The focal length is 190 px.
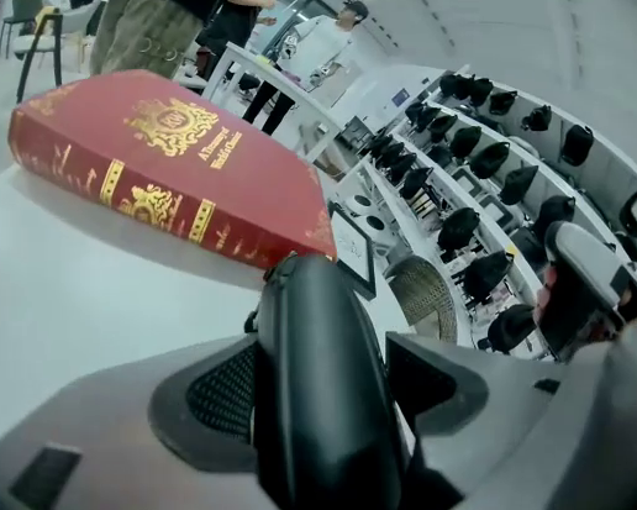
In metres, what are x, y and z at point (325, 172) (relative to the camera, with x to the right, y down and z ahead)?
(0.105, -1.318, 2.791)

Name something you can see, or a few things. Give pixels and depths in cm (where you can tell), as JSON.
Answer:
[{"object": "red book", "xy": [170, 171], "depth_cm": 9.3}, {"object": "case", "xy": [324, 389]}]

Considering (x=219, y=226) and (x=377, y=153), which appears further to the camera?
(x=377, y=153)

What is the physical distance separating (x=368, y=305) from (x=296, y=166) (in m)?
0.203

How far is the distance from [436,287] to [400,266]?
0.246 m

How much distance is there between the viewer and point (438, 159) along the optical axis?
46.76 inches

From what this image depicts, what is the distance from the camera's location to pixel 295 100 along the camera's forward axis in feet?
2.775

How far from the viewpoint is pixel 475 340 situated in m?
0.773

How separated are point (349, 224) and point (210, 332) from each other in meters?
0.282

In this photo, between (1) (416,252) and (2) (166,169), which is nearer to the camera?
(2) (166,169)

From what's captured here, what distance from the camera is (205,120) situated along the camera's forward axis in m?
0.143

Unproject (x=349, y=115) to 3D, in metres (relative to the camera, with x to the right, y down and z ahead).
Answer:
(0.722, -3.242, 3.639)

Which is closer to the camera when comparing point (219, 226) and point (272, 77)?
point (219, 226)

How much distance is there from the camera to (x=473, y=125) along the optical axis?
2.725 feet

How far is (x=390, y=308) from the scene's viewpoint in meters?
0.280

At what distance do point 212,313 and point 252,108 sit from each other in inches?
79.03

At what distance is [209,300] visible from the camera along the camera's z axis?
0.110m

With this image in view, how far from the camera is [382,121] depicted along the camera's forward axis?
12.866 ft
